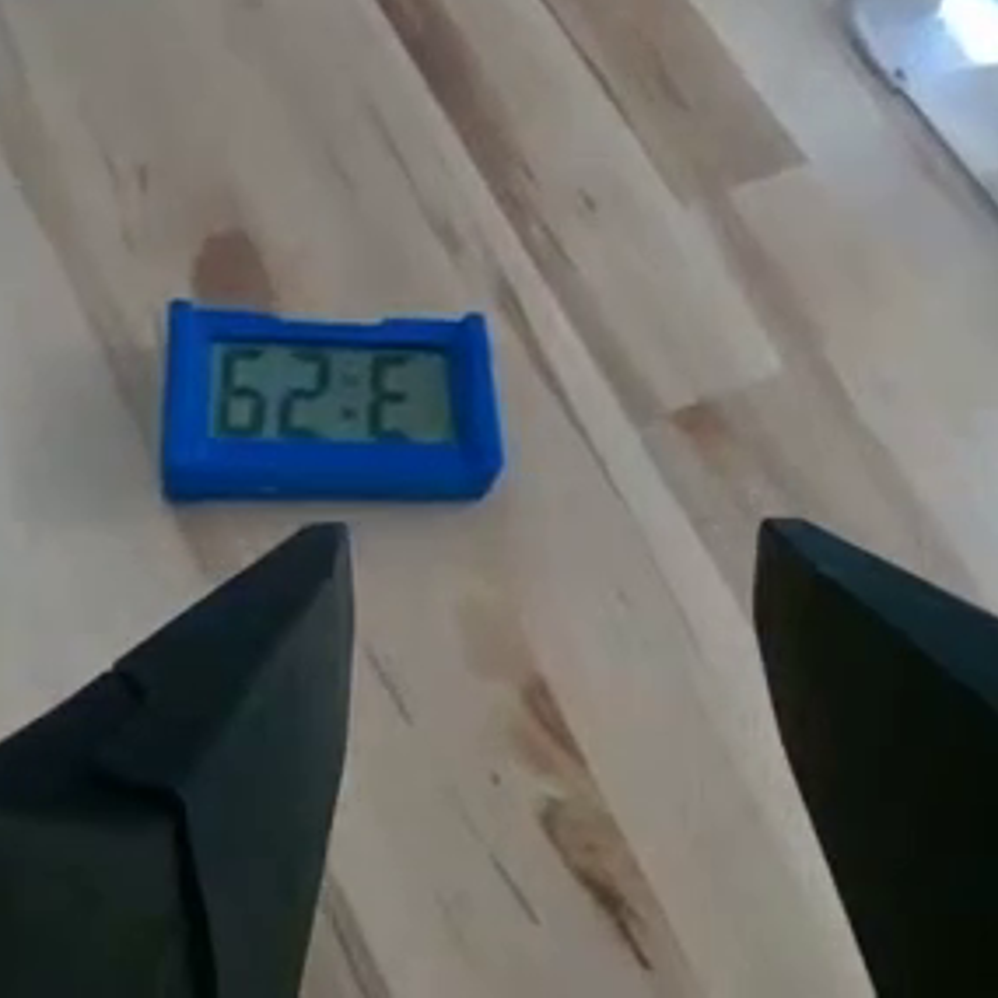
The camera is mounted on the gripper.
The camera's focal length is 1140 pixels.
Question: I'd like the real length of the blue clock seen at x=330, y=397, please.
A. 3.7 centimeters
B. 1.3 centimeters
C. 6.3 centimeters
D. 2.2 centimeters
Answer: C. 6.3 centimeters

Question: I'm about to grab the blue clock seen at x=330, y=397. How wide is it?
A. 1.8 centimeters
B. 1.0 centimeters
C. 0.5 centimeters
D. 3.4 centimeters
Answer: D. 3.4 centimeters

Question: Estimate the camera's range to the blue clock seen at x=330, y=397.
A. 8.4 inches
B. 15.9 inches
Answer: A. 8.4 inches

